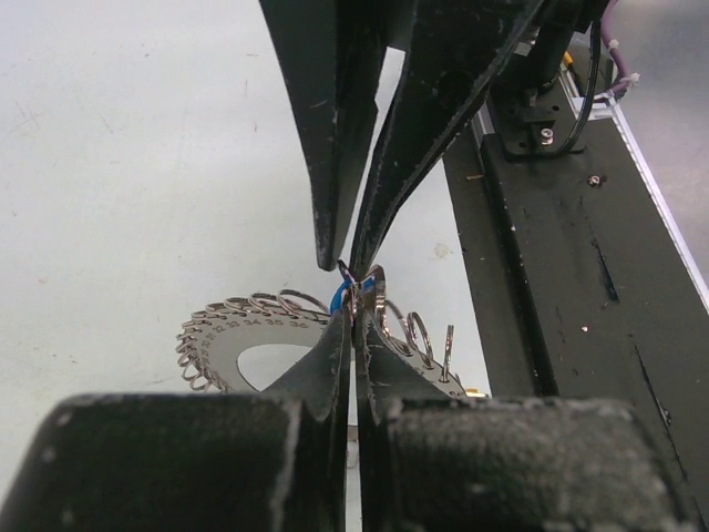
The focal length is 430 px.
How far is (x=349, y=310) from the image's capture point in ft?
0.48

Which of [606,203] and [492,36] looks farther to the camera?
[606,203]

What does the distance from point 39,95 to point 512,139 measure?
455mm

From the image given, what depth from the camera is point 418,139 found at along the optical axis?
10.7cm

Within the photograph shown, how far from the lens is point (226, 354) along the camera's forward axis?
0.21 m

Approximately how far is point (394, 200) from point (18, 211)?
0.38 metres

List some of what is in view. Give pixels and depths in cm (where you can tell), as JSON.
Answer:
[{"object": "keyring", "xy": [236, 345]}, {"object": "black rail", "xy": [555, 277], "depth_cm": 31.9}]

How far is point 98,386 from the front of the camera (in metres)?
0.29

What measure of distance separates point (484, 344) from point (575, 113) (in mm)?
241

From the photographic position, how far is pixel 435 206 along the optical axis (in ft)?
1.16

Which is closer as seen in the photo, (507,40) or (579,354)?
(507,40)

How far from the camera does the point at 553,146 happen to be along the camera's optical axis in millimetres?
367

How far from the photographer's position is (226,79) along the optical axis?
0.43m

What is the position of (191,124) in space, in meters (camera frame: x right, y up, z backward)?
(-0.155, 0.134, -0.400)

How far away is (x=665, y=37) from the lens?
0.44 m

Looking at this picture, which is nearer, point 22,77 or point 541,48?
point 541,48

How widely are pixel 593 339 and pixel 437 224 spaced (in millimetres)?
139

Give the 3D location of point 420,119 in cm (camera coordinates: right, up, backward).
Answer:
(1.5, 3.6, -10.2)
